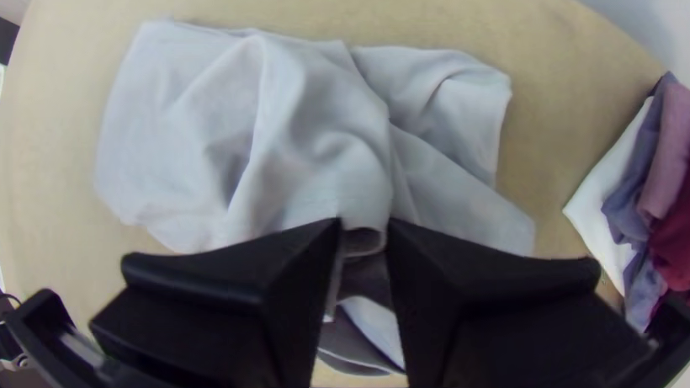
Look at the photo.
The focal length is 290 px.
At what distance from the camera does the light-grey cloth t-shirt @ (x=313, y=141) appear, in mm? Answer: approx. 106 mm
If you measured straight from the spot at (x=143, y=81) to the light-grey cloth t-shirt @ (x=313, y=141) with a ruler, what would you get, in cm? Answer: approx. 13.1 cm
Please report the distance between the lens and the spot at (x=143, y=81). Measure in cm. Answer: approx. 14.0 cm
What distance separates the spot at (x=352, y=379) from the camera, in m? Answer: approx. 0.211 m
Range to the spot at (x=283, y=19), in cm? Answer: approx. 18.7 cm
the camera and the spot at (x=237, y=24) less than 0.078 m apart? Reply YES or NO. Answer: NO
